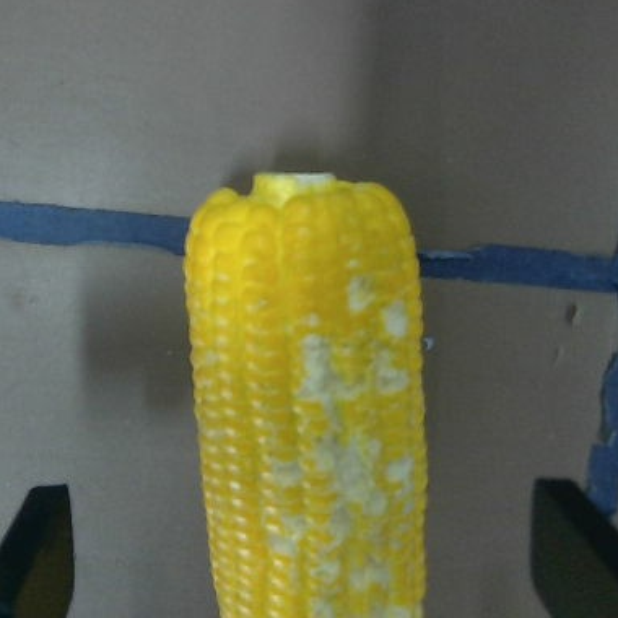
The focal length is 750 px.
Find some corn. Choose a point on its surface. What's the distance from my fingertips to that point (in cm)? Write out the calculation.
Where the fingertips would meet: pixel (295, 501), depth ~ 16.0 cm
Corn: pixel (303, 288), depth ~ 14.9 cm
Forward = object depth - fingertip depth = 14.9 - 16.0 = -1.1 cm
Right of the fingertips ~ 0.1 cm
Down from the fingertips ~ -4.6 cm
Straight-line distance = sqrt(forward**2 + right**2 + down**2) = sqrt((-1.1)**2 + 0.1**2 + (-4.6)**2) = 4.7 cm
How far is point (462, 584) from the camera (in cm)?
20.8
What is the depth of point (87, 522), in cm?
20.3
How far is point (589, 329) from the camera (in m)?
0.198
